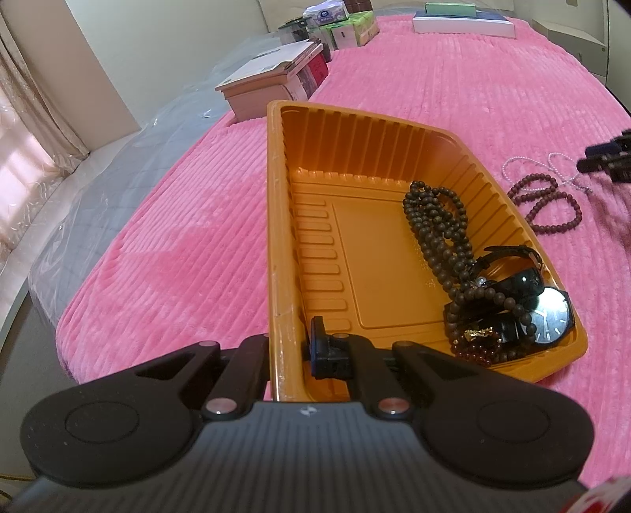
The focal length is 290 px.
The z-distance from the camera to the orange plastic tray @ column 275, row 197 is 15.9 cm.
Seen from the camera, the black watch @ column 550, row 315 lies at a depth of 13.9 cm.
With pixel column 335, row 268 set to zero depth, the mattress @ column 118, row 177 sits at 50.3 cm.
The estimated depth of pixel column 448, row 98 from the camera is 41.9 cm.
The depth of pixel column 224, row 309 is 29.1 cm.
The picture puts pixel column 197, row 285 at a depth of 32.4 cm.
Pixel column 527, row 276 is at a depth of 15.7 cm.
